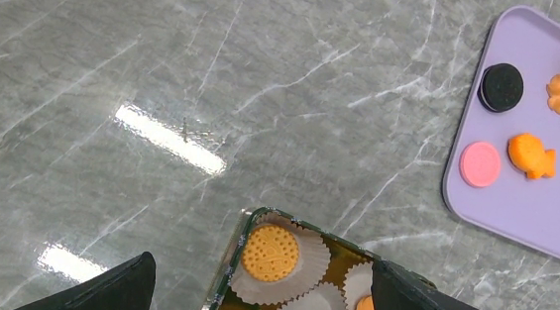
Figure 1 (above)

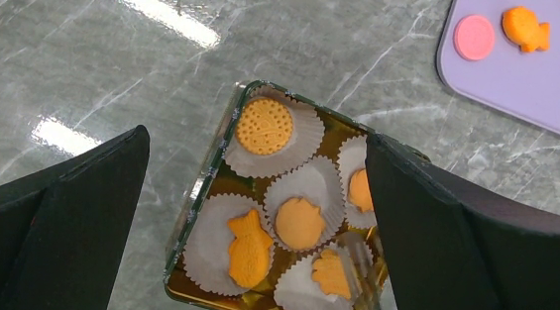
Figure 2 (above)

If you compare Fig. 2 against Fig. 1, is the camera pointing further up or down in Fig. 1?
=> up
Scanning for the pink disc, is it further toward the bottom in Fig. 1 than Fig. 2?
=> yes
